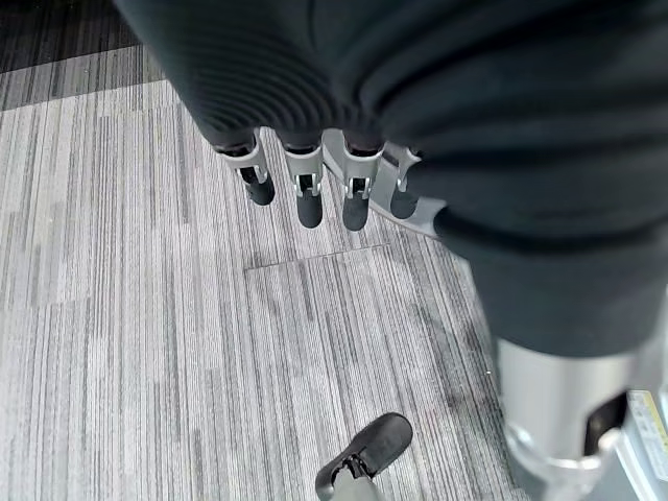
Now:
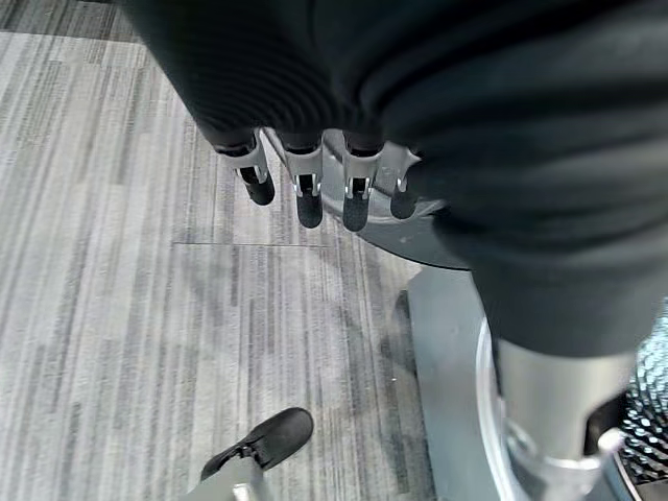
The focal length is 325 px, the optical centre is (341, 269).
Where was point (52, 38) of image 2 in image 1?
[95, 94]
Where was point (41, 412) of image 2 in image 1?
[168, 442]
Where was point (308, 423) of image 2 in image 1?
[406, 427]
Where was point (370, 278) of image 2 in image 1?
[441, 268]
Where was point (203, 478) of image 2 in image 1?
[317, 489]
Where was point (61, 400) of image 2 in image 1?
[182, 429]
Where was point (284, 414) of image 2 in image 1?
[380, 422]
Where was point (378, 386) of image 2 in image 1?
[472, 382]
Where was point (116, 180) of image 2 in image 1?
[182, 219]
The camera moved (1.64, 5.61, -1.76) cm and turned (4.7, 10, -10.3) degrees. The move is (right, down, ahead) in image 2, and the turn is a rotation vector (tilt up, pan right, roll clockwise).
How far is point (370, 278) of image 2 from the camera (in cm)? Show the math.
Match in image 1: (441, 268)
Lens distortion: small
Without the rotation = (441, 268) rotated by (-4.7, -10, 10.3) degrees = (378, 307)
Disparity in y = 307 - 278 = 29 px
Pixels from centre = 307 - 269 = 38 px
Depth = (focal length * move down - pixels from centre * move ahead) / disparity = (325 * 5.61 - 38 * (-1.76)) / 29 = (1823.25 - (-66.88)) / 29 = 1890.13 / 29 = 65.2 cm
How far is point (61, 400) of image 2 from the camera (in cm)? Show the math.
Match in image 1: (182, 429)
Lens distortion: small
Without the rotation = (182, 429) rotated by (-4.7, -10, 10.3) degrees = (60, 443)
Disparity in y = 443 - 400 = 43 px
Pixels from centre = 443 - 269 = 174 px
Depth = (focal length * move down - pixels from centre * move ahead) / disparity = (325 * 5.61 - 174 * (-1.76)) / 43 = (1823.25 - (-306.24)) / 43 = 2129.49 / 43 = 49.5 cm
